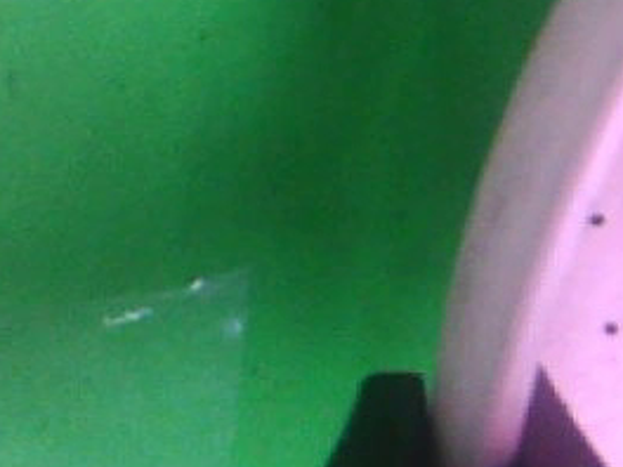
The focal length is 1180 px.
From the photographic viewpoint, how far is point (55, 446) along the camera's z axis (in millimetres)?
152

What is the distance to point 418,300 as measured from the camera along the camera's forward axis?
157mm

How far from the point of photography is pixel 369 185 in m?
0.15

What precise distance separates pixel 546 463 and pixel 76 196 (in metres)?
0.07

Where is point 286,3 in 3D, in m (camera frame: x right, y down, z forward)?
(-0.003, -0.027, 0.138)

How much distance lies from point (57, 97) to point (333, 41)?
0.03 m

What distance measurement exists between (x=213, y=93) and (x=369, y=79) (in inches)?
0.75

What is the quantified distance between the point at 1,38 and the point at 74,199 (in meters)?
0.02

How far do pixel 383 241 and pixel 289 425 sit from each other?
28 mm

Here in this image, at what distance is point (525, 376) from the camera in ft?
0.31

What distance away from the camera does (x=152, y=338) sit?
15.0 cm

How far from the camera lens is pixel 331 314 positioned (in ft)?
0.51

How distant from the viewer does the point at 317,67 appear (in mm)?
142

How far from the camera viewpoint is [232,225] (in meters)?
0.15

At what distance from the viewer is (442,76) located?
14.6 cm

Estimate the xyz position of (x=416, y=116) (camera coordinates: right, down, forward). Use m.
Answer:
(0.013, -0.015, 0.147)

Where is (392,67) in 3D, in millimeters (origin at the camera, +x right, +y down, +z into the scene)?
(10, -20, 144)

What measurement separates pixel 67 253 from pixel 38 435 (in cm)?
2.4
